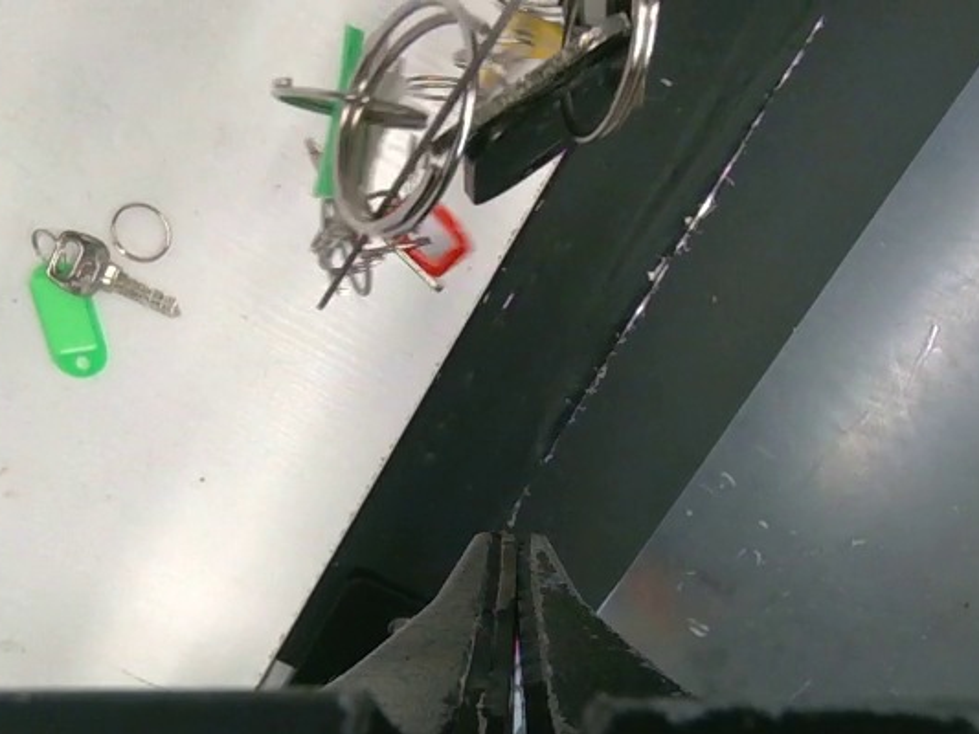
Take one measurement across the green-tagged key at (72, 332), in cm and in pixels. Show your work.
Physical span ≈ 4.0 cm
Edge pixels: (57, 284), (87, 377)
Span in the image = √((87 - 57)² + (377 - 284)²) = 98 px
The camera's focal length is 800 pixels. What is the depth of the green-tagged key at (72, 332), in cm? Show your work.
Depth = focal length × physical span / span in the image = 800 × 4.0 / 98 = 32.7 cm
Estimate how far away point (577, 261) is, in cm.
34.4
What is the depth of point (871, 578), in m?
0.405
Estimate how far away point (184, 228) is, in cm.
32.5
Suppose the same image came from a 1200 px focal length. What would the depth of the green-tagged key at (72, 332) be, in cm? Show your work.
Depth = focal length × physical span / span in the image = 1200 × 4.0 / 98 = 49.0 cm
